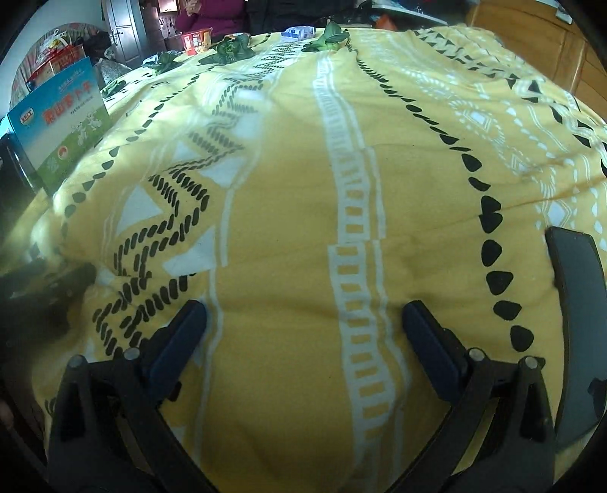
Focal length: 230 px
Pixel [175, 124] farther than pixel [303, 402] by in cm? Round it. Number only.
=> 15
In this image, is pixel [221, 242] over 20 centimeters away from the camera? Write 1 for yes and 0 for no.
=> 0
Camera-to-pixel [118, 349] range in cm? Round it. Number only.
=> 8
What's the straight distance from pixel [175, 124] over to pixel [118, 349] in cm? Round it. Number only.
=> 24
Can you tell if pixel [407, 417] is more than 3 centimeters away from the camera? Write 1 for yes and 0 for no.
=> 1
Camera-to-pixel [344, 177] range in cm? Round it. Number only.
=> 12
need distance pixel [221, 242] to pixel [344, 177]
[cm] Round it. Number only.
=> 7
